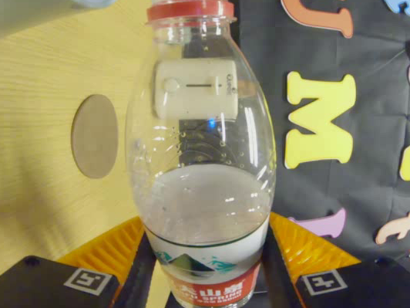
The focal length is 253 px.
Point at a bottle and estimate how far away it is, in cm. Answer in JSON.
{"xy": [201, 139], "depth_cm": 8.6}
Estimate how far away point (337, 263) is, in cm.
7.8
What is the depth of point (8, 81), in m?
0.144
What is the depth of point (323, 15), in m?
0.797
